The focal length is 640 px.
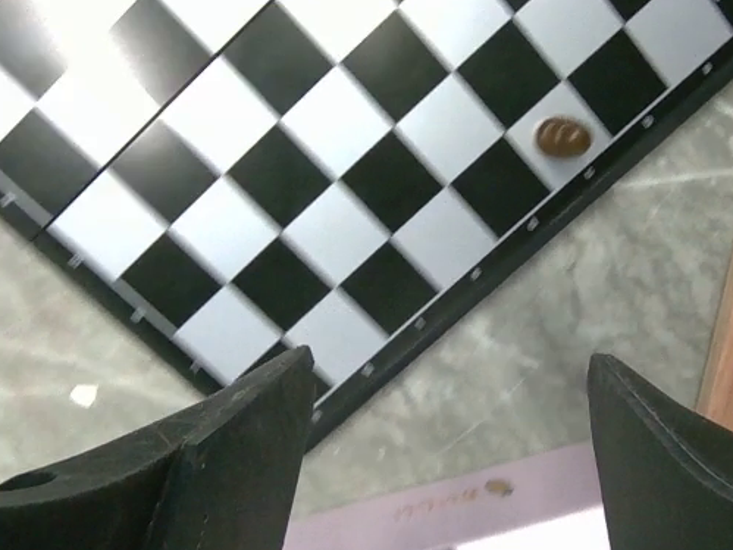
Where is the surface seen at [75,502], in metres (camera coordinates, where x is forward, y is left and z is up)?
(0.067, 0.028, -0.022)

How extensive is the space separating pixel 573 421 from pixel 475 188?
0.419 feet

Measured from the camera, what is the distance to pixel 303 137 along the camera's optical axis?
0.852 feet

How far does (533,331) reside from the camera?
29.0 cm

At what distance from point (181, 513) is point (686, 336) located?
267 mm

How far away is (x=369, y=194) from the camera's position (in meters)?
0.26

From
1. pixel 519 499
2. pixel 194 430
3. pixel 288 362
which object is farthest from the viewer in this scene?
pixel 519 499

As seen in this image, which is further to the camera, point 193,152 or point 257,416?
point 193,152

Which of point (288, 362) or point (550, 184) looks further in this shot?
point (550, 184)

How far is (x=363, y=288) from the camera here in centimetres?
27.4

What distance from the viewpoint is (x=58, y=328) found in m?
0.30

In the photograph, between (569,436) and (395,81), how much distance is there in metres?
0.18

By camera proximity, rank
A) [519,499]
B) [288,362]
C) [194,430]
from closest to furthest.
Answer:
[194,430]
[288,362]
[519,499]

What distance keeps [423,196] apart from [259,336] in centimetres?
9.2

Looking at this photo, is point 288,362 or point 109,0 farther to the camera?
point 109,0

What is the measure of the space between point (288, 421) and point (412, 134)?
0.508 feet

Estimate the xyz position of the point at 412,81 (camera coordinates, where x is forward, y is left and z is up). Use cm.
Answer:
(25.1, -1.9, 7.6)

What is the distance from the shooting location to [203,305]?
0.920ft

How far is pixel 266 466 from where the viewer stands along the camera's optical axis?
0.12 metres

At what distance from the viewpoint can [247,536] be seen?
0.11 meters

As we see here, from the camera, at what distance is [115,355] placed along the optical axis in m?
0.31

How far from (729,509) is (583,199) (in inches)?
8.34

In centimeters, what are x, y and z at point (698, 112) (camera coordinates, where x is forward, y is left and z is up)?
(26.1, -14.5, 7.2)
